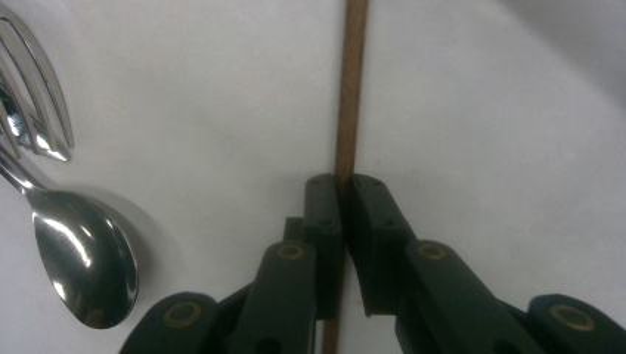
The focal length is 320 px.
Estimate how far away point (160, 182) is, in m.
0.11
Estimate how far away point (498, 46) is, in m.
0.10
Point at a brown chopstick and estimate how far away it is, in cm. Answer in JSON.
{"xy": [352, 89], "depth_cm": 10.2}
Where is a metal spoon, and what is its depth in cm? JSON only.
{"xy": [83, 258], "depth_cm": 10.2}
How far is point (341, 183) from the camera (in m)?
0.10
